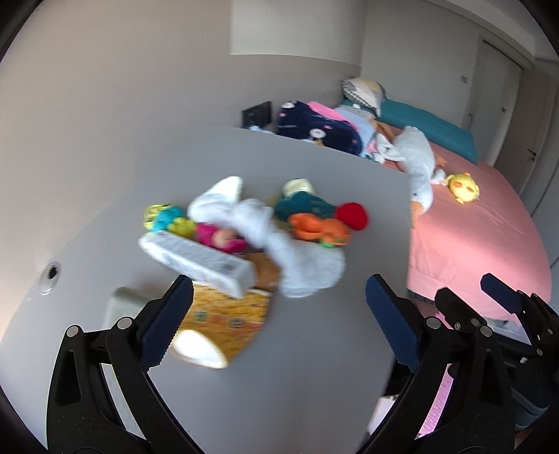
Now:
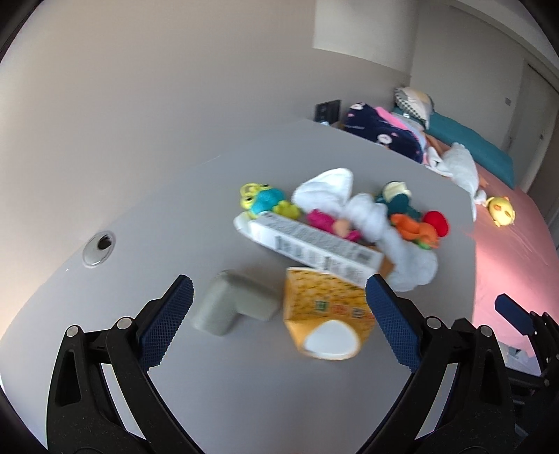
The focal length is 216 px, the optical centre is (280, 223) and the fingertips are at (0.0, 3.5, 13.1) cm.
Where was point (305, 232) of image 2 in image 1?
[184, 247]
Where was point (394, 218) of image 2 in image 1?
[294, 219]
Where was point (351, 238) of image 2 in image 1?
[228, 248]
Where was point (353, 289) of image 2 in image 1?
[231, 299]
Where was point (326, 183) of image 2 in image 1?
[219, 193]
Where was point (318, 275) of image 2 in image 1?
[199, 287]
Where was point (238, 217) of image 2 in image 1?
[143, 238]
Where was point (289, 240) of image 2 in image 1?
[171, 256]
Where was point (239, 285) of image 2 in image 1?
[124, 299]
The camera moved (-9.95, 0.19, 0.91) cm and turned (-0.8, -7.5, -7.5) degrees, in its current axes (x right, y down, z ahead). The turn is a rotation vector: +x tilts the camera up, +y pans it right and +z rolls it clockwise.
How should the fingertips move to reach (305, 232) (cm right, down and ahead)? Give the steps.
Same point in image 1: (184, 247)
Lens distortion: too large to triangulate
Estimated depth ≈ 21.3 cm
Right of the camera = (x - centre x) · depth / focal length = (305 - 280) · 21.3 / 216 = 2.5 cm
Down from the camera = (y - centre y) · depth / focal length = (232 - 223) · 21.3 / 216 = 0.9 cm
From the fingertips = (right, down, depth) - fingertips = (2.5, 0.9, 21.3) - (0.0, 3.5, 13.1) = (2.5, -2.6, 8.2) cm
Between the fingers? no
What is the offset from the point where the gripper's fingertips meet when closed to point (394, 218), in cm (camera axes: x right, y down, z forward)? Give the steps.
Same point in image 1: (294, 219)
Lens distortion: too large to triangulate
Estimated depth ≈ 25.9 cm
Right of the camera ≈ 15.3 cm
Down from the camera ≈ -0.6 cm
From the fingertips = (right, down, depth) - fingertips = (15.3, -0.6, 25.9) - (0.0, 3.5, 13.1) = (15.3, -4.1, 12.8) cm
Between the fingers? no
